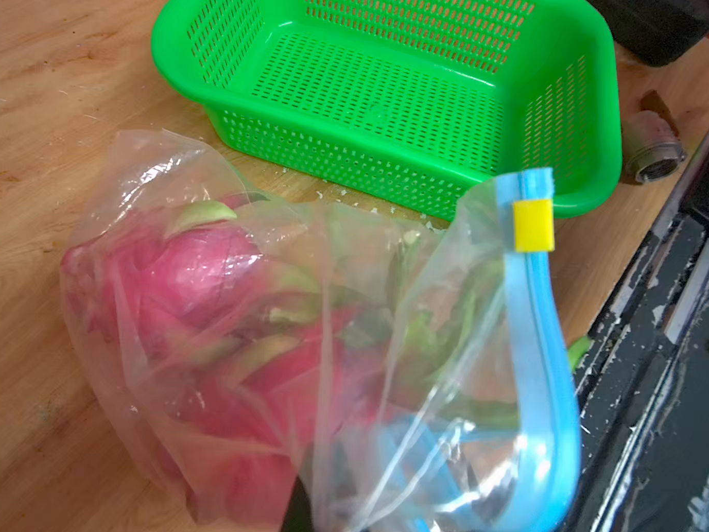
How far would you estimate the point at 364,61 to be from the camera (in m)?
0.415

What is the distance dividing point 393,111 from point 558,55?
172 millimetres

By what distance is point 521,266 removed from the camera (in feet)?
0.342

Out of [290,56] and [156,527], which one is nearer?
[156,527]

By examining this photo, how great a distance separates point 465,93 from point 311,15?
0.669ft

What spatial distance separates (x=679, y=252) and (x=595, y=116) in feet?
0.615

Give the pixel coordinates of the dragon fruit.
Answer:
(205, 281)

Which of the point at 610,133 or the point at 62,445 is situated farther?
the point at 610,133

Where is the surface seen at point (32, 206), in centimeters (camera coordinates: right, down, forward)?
(-28.7, -4.9, 28.0)

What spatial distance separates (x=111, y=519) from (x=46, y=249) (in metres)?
0.205

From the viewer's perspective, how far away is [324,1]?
0.400 meters

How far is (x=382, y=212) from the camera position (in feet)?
1.129

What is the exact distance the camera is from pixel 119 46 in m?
0.366

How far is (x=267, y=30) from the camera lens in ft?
1.303

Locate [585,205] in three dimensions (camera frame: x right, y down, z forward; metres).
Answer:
(0.159, -0.039, 0.260)

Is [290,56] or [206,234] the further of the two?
[290,56]

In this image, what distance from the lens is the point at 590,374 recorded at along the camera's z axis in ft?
1.058

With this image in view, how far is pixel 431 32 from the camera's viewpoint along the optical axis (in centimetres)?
40.6
